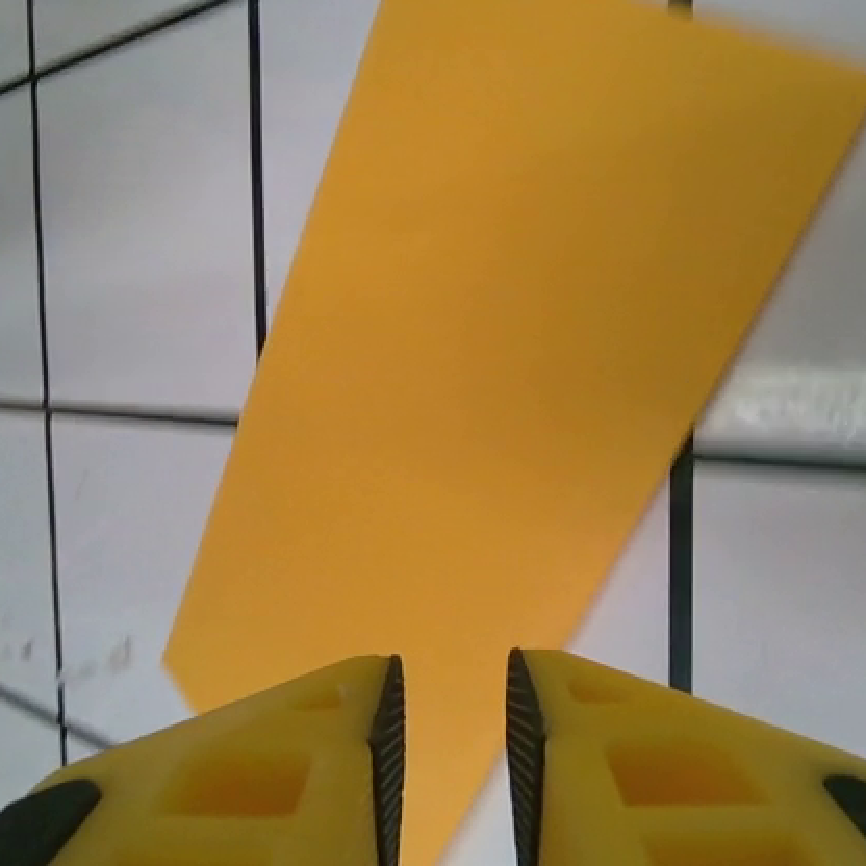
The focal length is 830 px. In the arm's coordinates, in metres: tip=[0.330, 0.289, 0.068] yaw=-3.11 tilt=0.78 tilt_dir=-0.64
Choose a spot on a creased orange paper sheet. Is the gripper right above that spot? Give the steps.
Creased orange paper sheet: pixel (575, 175)
Where the gripper would land: (658, 591)
Gap right in the image ~ -0.013 m
Gap up in the image ~ 0.070 m
Image right, in the arm's axes = (cos(yaw), sin(yaw)) = (cos(-3.11), sin(-3.11)) = (-1.000, -0.032)
Image up, in the arm's axes = (-sin(yaw), cos(yaw)) = (0.032, -1.000)
Move = gap right * image right + gap up * image up = -0.013 * (-1.000, -0.032) + 0.070 * (0.032, -1.000) = (0.015, -0.070) m
Goal = tip + move = (0.330, 0.289) + (0.015, -0.070) = (0.345, 0.219) m
Distance to move = sqrt(0.015**2 + (-0.070)**2) = 0.072 m
Lined up (within 0.02 m)? 0.072 >= 0.02, so no
